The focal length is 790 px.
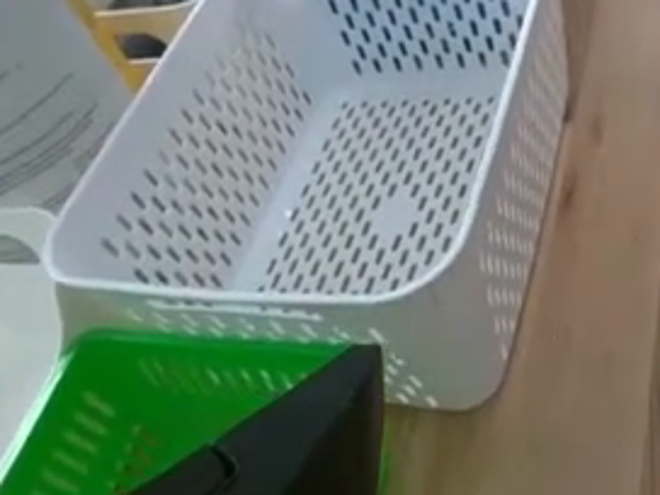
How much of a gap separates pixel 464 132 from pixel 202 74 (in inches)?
4.62

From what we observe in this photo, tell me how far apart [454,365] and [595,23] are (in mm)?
218

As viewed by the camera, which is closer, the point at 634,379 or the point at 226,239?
the point at 634,379

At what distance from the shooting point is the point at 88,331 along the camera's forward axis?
285mm

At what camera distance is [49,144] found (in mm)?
320

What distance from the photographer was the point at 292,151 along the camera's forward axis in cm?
39.0

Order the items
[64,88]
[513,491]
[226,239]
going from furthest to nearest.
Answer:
[226,239] > [64,88] > [513,491]

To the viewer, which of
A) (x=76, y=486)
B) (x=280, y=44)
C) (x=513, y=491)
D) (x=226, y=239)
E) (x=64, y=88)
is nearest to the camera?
(x=513, y=491)

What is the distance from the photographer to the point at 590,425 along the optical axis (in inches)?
9.91

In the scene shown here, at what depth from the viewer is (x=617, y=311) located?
27.3 cm

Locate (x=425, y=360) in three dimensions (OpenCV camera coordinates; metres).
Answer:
(0.030, 0.035, 0.240)

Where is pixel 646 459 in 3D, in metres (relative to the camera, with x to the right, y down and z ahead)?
(0.100, 0.068, 0.236)

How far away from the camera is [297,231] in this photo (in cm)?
36.1

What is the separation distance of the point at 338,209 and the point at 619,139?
0.420 ft

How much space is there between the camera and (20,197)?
32.6cm

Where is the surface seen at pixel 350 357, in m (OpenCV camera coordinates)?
(0.003, 0.014, 0.102)

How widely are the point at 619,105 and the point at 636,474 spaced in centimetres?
17.2

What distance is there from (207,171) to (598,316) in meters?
0.172

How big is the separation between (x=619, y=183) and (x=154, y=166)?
0.608 feet

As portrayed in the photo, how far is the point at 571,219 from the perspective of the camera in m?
0.308

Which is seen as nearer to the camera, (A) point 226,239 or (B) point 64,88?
(B) point 64,88

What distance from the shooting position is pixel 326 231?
0.352 meters

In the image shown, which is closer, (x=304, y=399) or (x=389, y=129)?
(x=304, y=399)
